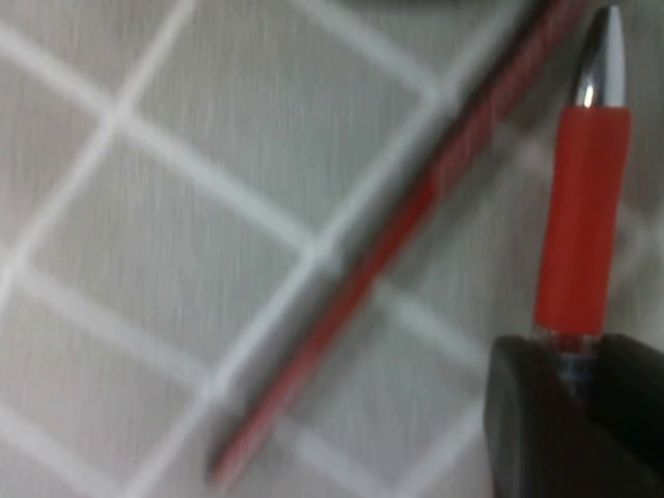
| the surface at (x=176, y=187) depth value | 14 centimeters |
| range the cloth at (x=436, y=272) to the surface at (x=657, y=101) | 5 centimeters |
| the cloth at (x=436, y=272) camera distance | 14 centimeters |
| camera range to the surface at (x=136, y=21) | 13 centimeters |
| sensor-to-surface at (x=471, y=330) distance | 14 centimeters |
| estimated depth of the surface at (x=400, y=278) | 14 centimeters |
